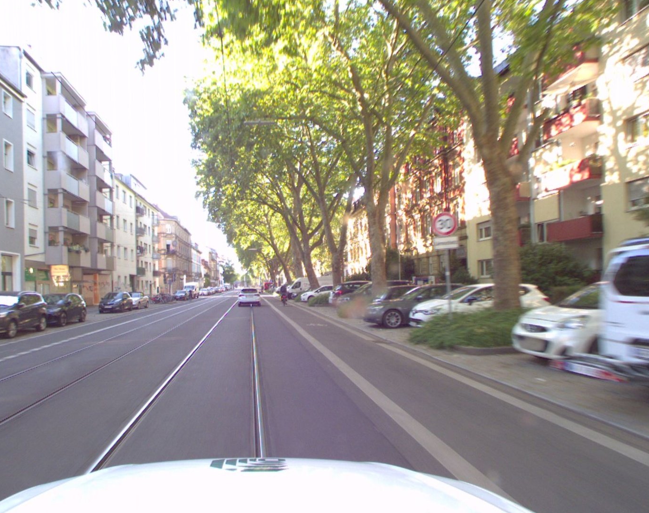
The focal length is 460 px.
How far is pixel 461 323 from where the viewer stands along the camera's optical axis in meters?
11.6

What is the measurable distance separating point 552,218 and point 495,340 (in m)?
20.5

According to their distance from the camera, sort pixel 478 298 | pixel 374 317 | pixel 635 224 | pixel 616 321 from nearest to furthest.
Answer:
pixel 616 321 < pixel 478 298 < pixel 374 317 < pixel 635 224

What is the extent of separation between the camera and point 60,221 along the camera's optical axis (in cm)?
3097

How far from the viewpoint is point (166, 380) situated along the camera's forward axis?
6.80 metres

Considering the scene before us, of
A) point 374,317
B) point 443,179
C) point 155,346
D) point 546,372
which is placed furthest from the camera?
point 443,179

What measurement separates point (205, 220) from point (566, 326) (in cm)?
5669

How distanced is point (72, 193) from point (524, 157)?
3216 cm

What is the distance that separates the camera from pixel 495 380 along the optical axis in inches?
315

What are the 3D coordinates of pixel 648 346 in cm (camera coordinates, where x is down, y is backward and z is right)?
(110, -628, 377)

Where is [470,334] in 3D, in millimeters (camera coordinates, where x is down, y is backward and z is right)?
(1740, -10876, 3095)

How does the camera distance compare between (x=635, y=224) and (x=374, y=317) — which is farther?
(x=635, y=224)

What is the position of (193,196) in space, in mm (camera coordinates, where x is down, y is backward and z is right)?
(-7009, -53663, -16083)

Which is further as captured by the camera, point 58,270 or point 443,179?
point 443,179

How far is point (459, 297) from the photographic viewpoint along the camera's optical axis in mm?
14747

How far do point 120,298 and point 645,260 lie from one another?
99.3 ft

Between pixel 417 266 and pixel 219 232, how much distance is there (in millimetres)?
28954

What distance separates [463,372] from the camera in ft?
28.3

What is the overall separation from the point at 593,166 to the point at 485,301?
15358 millimetres

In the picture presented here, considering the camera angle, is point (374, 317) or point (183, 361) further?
point (374, 317)

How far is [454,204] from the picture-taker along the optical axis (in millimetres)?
40620

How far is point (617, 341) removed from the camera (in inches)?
265

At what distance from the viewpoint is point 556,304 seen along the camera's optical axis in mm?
9756
